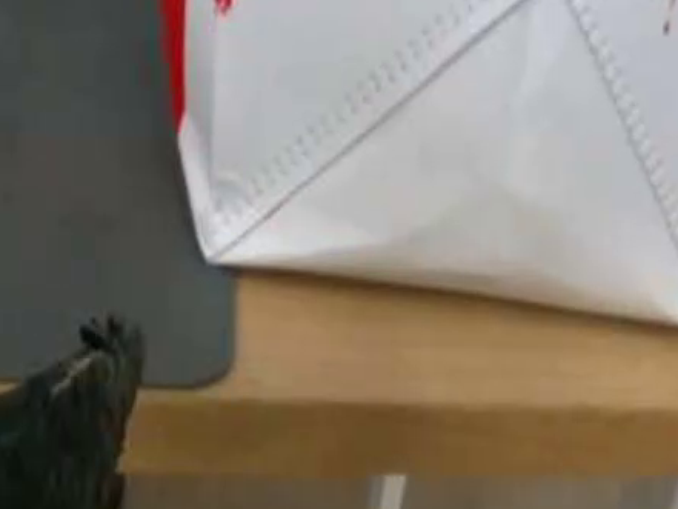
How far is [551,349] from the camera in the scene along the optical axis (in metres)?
0.272

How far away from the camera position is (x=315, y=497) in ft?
4.333

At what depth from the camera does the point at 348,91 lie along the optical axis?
254mm

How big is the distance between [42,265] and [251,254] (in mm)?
72

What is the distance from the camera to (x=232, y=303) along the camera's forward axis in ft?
0.874

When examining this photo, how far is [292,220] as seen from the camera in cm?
26.8

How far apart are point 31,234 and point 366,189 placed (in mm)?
125

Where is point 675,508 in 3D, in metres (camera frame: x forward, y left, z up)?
(0.404, -0.193, -0.108)

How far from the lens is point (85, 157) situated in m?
0.331

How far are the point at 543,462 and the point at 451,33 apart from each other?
11.3 cm

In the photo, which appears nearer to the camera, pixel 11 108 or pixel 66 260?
pixel 66 260

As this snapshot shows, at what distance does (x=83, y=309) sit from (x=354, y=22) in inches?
4.48

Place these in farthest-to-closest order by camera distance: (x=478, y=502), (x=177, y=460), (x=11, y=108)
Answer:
(x=478, y=502), (x=11, y=108), (x=177, y=460)

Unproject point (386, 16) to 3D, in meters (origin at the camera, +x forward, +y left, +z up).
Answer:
(0.246, -0.016, 0.057)

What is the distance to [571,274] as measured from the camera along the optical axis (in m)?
0.268

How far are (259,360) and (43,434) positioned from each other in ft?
0.494

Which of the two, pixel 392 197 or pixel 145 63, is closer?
pixel 392 197

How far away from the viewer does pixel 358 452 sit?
0.244 m

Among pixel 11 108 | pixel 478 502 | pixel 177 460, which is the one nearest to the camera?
pixel 177 460

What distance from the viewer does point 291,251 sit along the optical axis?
0.270 meters

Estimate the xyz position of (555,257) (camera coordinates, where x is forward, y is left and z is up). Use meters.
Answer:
(0.265, -0.079, -0.001)

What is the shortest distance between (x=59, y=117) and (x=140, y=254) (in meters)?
0.104
